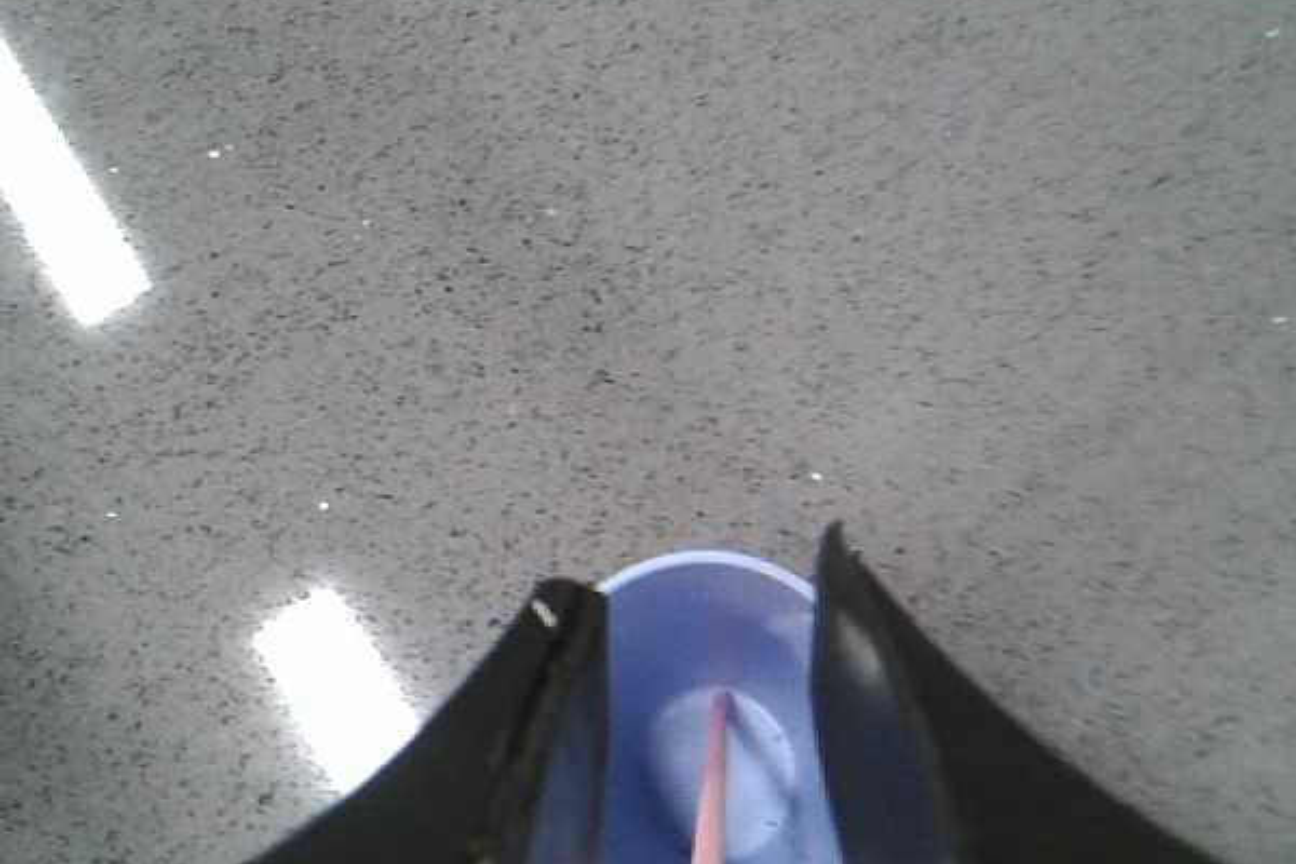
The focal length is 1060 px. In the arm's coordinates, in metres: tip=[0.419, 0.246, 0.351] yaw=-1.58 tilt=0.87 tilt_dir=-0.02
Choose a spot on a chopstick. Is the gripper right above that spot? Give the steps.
Chopstick: pixel (711, 798)
Going straight down, the gripper lands at: (708, 818)
Error right in the image: about 0.001 m
Error up in the image: about 0.007 m
Image right, in the arm's axes = (cos(yaw), sin(yaw)) = (cos(-1.58), sin(-1.58)) = (-0.009, -1.000)
Image up, in the arm's axes = (-sin(yaw), cos(yaw)) = (1.000, -0.009)
Move = error right * image right + error up * image up = 0.001 * (-0.009, -1.000) + 0.007 * (1.000, -0.009) = (0.007, -0.001) m
New position = tip + move = (0.419, 0.246) + (0.007, -0.001) = (0.426, 0.245) m
Length of the move = sqrt(0.007^2 + (-0.001)^2) = 0.007 m
Lined up (within 0.02 m)? 0.007 < 0.02, so yes
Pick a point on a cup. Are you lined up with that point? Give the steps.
Cup: pixel (651, 696)
Going straight down, the gripper lands at: (708, 818)
Error right in the image: about -0.016 m
Error up in the image: about 0.036 m
Image right, in the arm's axes = (cos(yaw), sin(yaw)) = (cos(-1.58), sin(-1.58)) = (-0.009, -1.000)
Image up, in the arm's axes = (-sin(yaw), cos(yaw)) = (1.000, -0.009)
Move = error right * image right + error up * image up = -0.016 * (-0.009, -1.000) + 0.036 * (1.000, -0.009) = (0.036, 0.016) m
New position = tip + move = (0.419, 0.246) + (0.036, 0.016) = (0.455, 0.262) m
Length of the move = sqrt(0.036^2 + 0.016^2) = 0.039 m
Lined up (within 0.02 m)? 0.039 >= 0.02, so no
